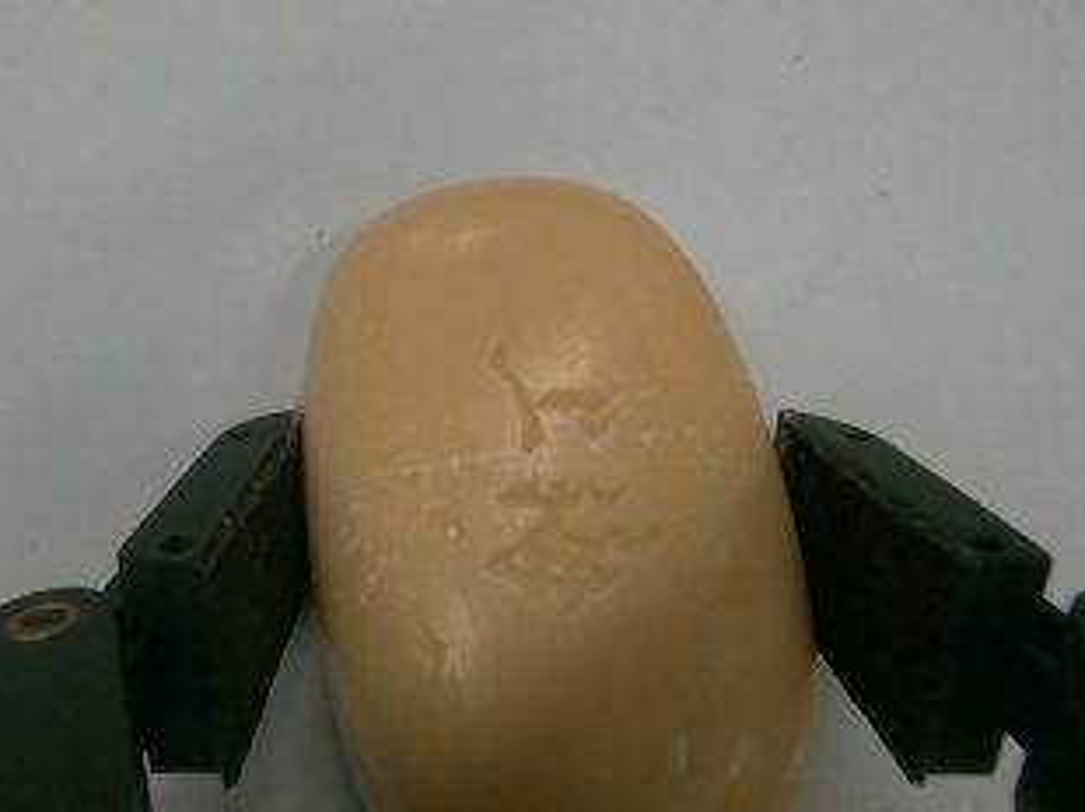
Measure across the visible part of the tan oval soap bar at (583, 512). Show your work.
True span ≈ 5.0 cm
Endpoints: (314, 534), (782, 496)
Span in pixels = √((782 − 314)² + (534 − 496)²) = 470 px
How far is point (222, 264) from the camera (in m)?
0.12
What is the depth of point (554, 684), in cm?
6.9
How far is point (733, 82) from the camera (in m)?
0.14
